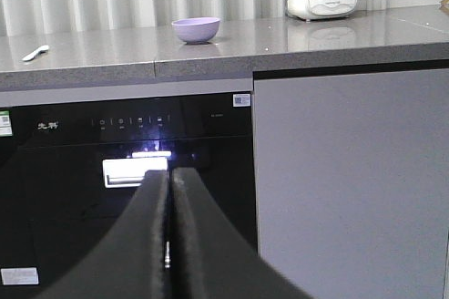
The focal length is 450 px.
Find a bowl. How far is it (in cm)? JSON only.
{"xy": [193, 30], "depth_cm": 124.8}
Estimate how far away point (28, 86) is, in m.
1.074
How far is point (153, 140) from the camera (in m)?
1.102
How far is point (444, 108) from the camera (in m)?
1.036
